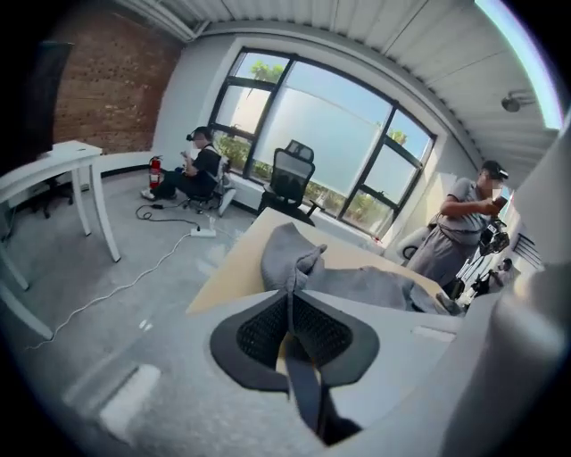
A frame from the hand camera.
Can you tell how far the point at column 207, row 173 is from the camera? Answer in a sentence.
=> The distance between the camera and the point at column 207, row 173 comes out to 125 centimetres.
Find the depth of the point at column 196, row 217. Answer in a sentence.
=> Measured from the camera, the point at column 196, row 217 is 135 centimetres away.
What distance separates the point at column 233, row 280 from the camera? Answer in a sentence.
=> In camera coordinates, the point at column 233, row 280 has a depth of 17 centimetres.
Depth ordering question: the point at column 360, row 236 in front of the point at column 231, row 286 relative to the camera? (Y/N)
=> N.
Depth reading at the point at column 354, row 210? Answer in a sentence.
=> Looking through the camera, the point at column 354, row 210 is about 205 centimetres away.
The point at column 248, row 218 is less than 100 centimetres from camera, true? (Y/N)
=> N.
Distance, the point at column 354, row 210 to the point at column 233, row 280? Answer in a sentence.
=> The straight-line distance between the point at column 354, row 210 and the point at column 233, row 280 is 223 centimetres.
